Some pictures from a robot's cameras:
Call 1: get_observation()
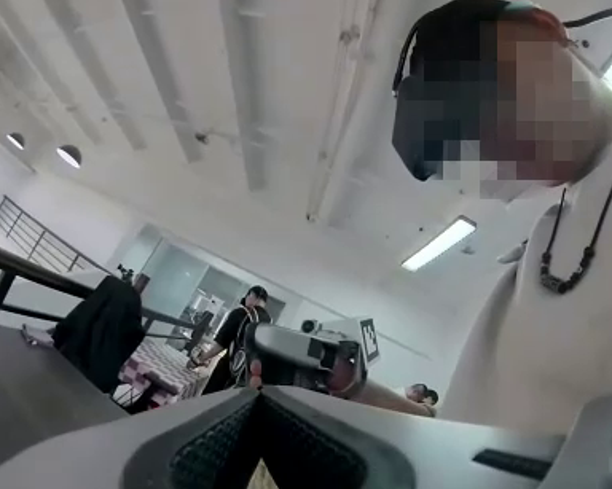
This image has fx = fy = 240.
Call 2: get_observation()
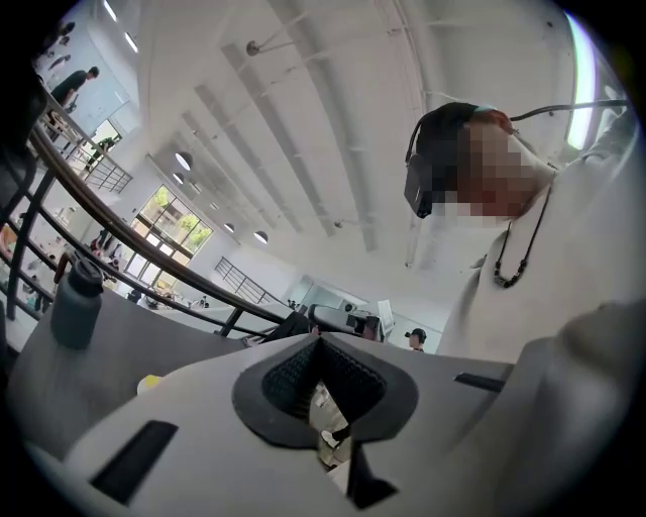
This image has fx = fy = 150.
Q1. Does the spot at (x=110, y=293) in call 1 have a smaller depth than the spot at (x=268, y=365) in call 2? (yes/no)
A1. No

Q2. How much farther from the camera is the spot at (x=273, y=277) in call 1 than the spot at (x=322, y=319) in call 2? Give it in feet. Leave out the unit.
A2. 12.3

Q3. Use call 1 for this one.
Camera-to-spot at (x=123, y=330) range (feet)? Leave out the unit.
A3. 2.8

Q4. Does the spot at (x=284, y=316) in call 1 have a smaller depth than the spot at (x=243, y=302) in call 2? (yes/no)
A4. No

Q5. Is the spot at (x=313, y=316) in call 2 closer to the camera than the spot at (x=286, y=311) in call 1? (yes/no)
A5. Yes

